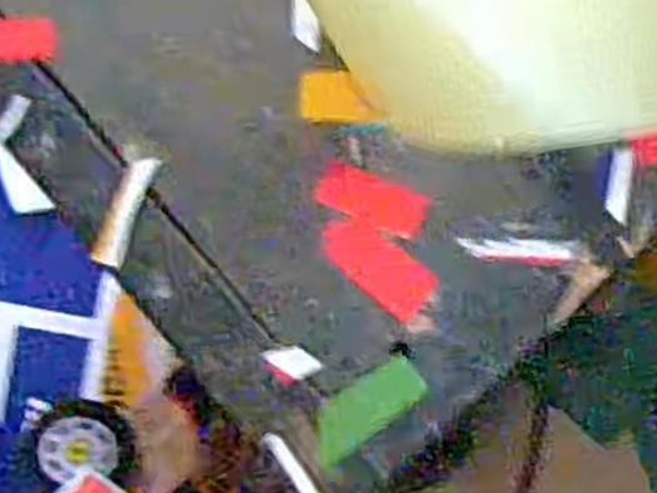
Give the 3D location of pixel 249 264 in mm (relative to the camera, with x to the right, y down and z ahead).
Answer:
(-29, 7, 388)

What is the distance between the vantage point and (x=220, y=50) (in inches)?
15.90

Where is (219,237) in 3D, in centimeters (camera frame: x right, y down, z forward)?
(-4.0, -0.3, 39.2)

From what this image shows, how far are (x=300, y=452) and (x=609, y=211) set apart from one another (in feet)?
0.473

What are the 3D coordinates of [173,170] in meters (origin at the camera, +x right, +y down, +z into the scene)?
(-0.058, -0.029, 0.403)

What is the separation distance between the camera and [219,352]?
0.385 meters

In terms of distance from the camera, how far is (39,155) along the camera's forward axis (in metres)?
0.414

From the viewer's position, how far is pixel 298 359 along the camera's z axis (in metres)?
0.376

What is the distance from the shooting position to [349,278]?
37.5 centimetres

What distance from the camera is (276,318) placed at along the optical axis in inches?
15.02

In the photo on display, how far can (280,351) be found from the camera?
379 mm

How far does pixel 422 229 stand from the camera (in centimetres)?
36.8

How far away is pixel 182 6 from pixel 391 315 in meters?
0.151

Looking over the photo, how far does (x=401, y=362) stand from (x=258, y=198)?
0.280 feet

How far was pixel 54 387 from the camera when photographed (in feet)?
2.047
